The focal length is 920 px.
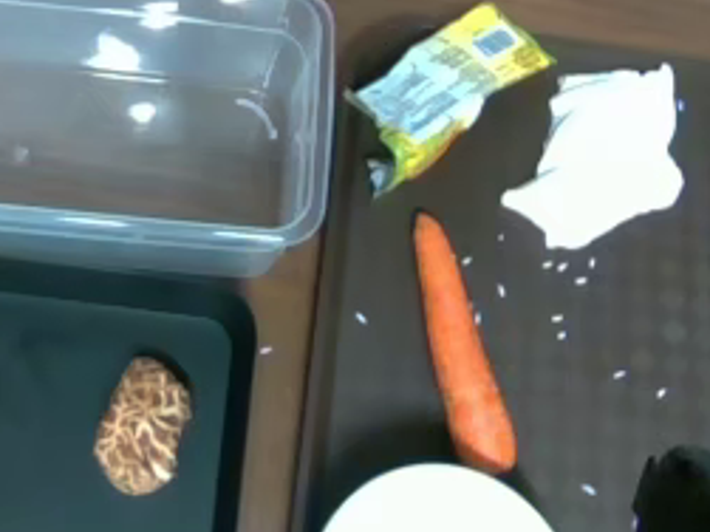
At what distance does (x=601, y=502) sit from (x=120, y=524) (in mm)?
239

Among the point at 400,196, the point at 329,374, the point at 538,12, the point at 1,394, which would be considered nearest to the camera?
the point at 1,394

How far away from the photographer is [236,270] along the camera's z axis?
0.480m

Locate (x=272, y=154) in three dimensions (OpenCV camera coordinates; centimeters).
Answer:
(-4.7, -6.3, 51.8)

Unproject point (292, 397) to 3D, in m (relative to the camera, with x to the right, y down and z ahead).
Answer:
(-0.034, 0.067, 0.481)

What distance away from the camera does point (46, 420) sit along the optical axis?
0.453 m

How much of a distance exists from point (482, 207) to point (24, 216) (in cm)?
25.6

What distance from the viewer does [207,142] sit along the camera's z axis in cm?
51.2

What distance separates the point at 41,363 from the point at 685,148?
0.385 meters

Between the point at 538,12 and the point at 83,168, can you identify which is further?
the point at 538,12

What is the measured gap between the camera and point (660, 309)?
53.3cm

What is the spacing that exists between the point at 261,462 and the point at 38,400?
117 mm

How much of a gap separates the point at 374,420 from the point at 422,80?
7.13 inches

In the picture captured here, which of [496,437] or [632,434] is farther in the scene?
[632,434]

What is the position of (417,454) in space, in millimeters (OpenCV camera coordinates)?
(29, 94, 485)

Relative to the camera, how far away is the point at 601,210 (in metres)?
0.529

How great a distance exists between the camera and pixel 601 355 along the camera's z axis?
519 millimetres

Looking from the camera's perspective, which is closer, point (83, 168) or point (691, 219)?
point (83, 168)

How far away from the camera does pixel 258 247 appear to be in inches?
16.48

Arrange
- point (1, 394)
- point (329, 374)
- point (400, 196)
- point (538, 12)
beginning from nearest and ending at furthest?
point (1, 394)
point (329, 374)
point (400, 196)
point (538, 12)

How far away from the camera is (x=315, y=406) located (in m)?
0.482

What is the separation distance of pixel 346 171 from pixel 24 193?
0.180 meters

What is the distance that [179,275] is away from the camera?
477 millimetres
